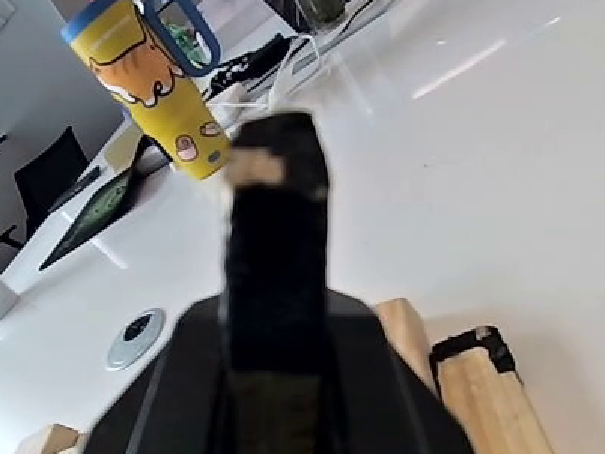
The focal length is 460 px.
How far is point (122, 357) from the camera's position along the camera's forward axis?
0.323 meters

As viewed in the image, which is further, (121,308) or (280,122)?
(121,308)

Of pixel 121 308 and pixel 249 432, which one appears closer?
pixel 249 432

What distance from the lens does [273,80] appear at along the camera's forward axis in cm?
71.7

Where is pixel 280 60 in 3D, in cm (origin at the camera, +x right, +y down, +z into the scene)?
(-3.9, -27.1, 79.7)

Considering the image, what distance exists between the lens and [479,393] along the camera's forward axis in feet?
0.483

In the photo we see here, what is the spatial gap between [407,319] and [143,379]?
0.125m

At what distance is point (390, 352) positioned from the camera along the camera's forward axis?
0.251ft

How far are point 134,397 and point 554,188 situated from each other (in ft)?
0.688

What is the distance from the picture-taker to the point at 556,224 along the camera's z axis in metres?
0.202

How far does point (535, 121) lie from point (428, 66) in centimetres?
16.4

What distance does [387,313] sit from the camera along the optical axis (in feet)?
0.599

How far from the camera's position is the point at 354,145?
14.96 inches

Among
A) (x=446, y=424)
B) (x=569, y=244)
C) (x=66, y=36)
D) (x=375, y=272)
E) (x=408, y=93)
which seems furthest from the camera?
(x=66, y=36)

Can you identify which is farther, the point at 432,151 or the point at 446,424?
the point at 432,151

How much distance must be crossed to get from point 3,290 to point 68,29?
0.404 meters

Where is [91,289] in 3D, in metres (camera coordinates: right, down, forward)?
(-0.240, 0.070, 0.496)

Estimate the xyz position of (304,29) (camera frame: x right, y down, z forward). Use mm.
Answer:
(1, -329, 824)

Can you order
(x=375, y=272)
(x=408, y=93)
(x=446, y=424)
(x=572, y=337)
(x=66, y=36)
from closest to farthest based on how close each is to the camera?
(x=446, y=424), (x=572, y=337), (x=375, y=272), (x=408, y=93), (x=66, y=36)

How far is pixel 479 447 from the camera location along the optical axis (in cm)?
13.4

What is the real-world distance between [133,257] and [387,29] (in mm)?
386

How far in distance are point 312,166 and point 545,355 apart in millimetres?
136

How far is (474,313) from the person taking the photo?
7.37 inches
